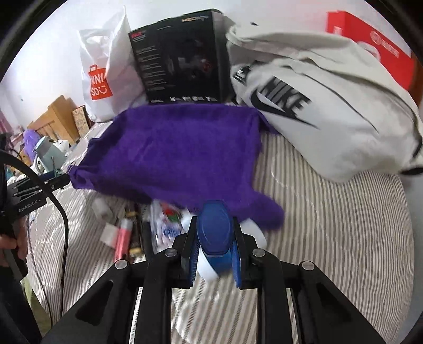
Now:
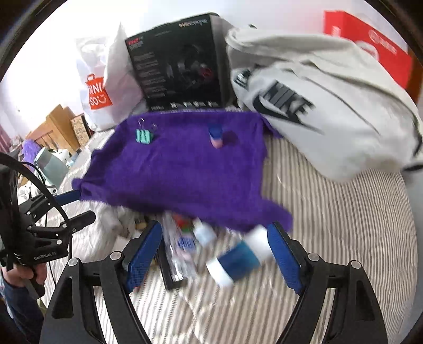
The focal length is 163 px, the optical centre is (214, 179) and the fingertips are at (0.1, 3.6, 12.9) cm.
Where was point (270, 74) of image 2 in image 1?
[268, 70]
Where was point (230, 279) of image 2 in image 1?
[215, 273]
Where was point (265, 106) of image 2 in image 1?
[262, 101]
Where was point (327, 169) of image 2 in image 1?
[323, 167]
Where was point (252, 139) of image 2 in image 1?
[247, 133]
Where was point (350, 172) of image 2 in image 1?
[347, 171]
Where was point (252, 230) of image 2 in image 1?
[242, 223]
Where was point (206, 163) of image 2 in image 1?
[200, 154]
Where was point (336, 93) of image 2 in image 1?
[333, 88]
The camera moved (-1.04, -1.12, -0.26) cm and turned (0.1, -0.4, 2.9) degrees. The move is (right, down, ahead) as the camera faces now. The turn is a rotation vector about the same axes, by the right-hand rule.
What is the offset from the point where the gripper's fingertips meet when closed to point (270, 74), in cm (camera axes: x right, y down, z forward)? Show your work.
Same point in image 1: (268, 70)
Lens distortion: too large to triangulate
Depth ≈ 22.3 cm
Right of the camera ≈ 9.4 cm
Down from the camera ≈ -17.9 cm
Offset = (right, down, depth) - fingertips = (9.4, -17.9, 22.3) - (0.1, 3.6, 12.9) = (9.3, -21.5, 9.4) cm
Between the fingers? no
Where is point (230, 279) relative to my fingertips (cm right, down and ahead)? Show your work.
Same point in image 1: (215, 273)
Lens distortion: too large to triangulate
Depth ≈ 14.1 cm
Right of the camera ≈ 1.5 cm
Down from the camera ≈ 10.0 cm
Offset = (right, down, depth) - fingertips = (1.5, 10.0, 14.1) - (0.1, 3.6, 12.9) = (1.4, 6.4, 1.2) cm
Between the fingers? no
